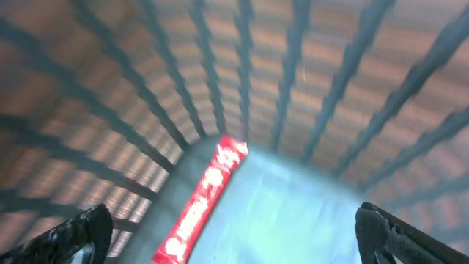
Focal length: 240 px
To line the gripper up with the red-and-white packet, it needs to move 6 centimetres left.
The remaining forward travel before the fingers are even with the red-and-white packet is 9 centimetres.
